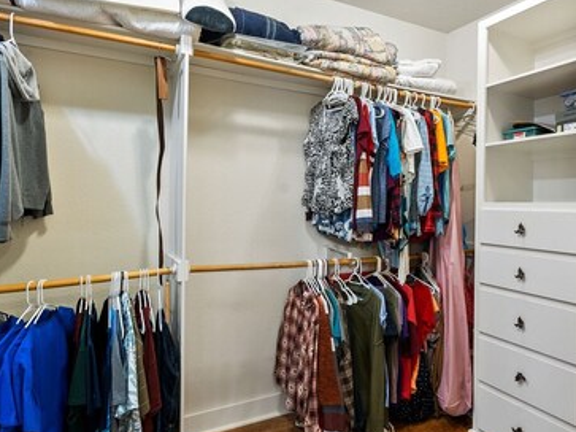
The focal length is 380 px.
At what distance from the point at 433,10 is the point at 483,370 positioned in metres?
2.16

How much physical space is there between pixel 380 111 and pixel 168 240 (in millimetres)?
1243

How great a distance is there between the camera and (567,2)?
1638 millimetres

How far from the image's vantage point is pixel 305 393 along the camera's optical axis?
5.94 feet

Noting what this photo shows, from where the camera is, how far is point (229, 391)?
208 cm

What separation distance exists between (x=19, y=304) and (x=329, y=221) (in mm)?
1444

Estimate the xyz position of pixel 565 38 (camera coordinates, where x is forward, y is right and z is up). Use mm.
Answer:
(1952, 1482, 944)

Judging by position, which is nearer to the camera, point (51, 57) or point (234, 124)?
point (51, 57)

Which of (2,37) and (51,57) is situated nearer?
(2,37)

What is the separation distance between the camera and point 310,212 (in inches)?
84.6

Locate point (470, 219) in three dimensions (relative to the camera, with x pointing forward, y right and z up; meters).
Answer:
(2.46, 1.21, -0.02)

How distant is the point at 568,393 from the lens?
5.07 feet

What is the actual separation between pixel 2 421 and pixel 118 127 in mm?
1200

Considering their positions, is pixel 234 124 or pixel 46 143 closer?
pixel 46 143

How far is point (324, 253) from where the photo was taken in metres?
2.25

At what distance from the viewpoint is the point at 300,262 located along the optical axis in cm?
198

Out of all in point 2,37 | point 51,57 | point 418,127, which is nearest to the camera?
point 2,37

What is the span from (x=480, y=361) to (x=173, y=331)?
1538mm

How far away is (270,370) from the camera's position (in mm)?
2178

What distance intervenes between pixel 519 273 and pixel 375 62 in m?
1.29

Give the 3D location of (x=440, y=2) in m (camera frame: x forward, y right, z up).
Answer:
(2.28, 0.95, 1.32)

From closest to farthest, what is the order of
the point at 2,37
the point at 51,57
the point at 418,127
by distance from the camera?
the point at 2,37
the point at 51,57
the point at 418,127

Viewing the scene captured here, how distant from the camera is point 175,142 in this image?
180 cm
